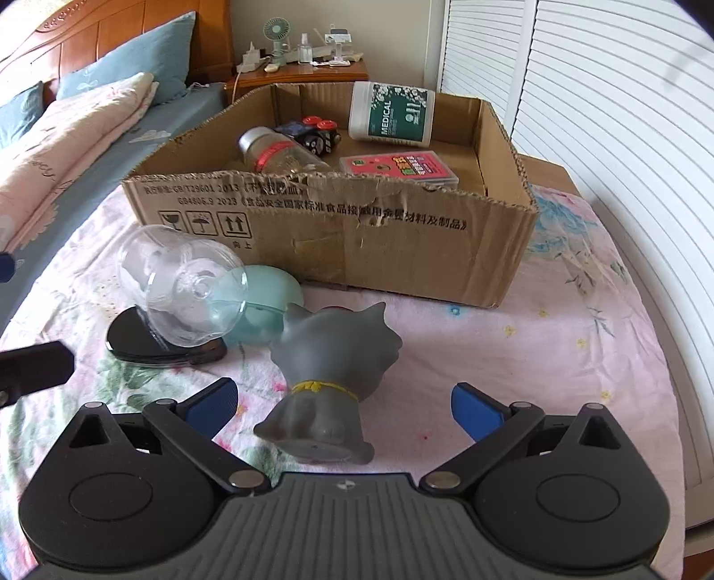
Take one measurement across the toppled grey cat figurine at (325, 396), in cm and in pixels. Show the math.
Physical size ≈ 7.0 cm
Edges: (312, 463), (343, 307)
Size in the image = √((343 - 312)² + (463 - 307)²) = 159 px
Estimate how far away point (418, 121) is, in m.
0.28
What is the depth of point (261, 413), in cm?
15.9
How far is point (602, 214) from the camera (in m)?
0.37
